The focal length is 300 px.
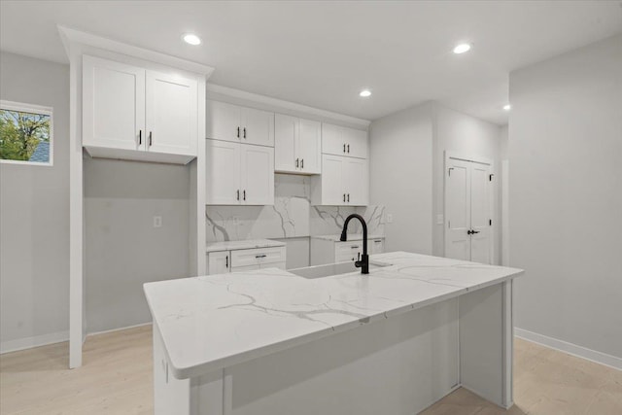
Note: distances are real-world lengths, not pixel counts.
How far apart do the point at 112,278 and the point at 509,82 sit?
4503mm

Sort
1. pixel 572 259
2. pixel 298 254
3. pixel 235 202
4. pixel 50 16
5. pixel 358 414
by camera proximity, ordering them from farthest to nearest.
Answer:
pixel 298 254
pixel 235 202
pixel 572 259
pixel 50 16
pixel 358 414

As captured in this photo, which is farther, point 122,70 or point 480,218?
point 480,218

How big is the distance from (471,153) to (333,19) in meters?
3.11

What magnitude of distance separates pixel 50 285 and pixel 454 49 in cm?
423

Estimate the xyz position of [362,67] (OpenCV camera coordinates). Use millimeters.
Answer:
(501, -1374, 2980)

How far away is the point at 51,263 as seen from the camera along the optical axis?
2.83 m

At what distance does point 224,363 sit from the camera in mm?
787

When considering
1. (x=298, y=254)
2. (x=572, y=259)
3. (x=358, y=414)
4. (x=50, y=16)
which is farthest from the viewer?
(x=298, y=254)

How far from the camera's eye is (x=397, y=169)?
426 cm

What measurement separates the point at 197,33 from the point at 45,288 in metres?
2.66

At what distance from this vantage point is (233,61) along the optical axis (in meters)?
2.84

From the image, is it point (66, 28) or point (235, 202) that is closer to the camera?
point (66, 28)

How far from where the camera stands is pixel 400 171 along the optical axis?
421cm

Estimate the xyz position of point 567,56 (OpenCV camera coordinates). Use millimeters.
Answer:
(2248, -1322, 2664)

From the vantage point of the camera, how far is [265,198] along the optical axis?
145 inches

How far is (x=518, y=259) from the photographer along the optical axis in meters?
2.94

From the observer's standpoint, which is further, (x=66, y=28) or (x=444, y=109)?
(x=444, y=109)

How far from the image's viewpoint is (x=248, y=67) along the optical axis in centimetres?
297

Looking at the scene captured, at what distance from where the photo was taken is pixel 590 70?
2.52 m

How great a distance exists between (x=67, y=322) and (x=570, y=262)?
15.1 feet

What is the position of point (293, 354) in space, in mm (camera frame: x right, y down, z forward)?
(-75, 615, 1272)

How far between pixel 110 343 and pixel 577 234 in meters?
4.25
